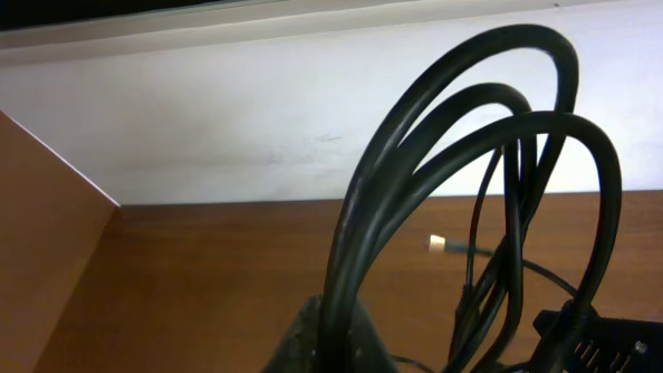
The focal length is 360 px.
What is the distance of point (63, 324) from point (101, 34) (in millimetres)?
525

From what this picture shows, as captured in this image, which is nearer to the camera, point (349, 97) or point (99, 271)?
point (349, 97)

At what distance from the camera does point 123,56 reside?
0.50 meters

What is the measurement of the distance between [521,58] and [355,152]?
0.28 metres

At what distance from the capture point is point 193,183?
741 mm

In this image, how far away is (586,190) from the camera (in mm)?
646

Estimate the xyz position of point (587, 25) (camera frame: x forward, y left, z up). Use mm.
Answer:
(404, -294, 185)

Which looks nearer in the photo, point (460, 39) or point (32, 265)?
point (460, 39)

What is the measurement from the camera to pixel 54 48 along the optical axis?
0.52 metres

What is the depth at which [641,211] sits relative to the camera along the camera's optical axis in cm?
61.0

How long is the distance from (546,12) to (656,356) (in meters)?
0.36

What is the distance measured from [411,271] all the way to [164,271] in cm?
46.8

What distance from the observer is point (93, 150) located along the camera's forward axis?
0.68m

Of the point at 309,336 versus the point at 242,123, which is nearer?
the point at 309,336

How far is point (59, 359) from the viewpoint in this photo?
63.4 centimetres

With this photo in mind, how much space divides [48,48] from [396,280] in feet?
2.08

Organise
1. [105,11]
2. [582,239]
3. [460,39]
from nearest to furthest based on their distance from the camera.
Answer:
[460,39] < [105,11] < [582,239]

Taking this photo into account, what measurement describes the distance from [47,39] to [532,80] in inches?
26.82

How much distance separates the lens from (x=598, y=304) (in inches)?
21.02

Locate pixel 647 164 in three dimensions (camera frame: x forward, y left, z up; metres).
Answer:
(0.580, -0.523, 0.036)

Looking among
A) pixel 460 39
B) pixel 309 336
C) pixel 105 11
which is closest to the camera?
pixel 309 336

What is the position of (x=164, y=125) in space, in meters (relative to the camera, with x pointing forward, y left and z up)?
(0.607, 0.277, 0.101)

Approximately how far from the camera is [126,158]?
0.69m
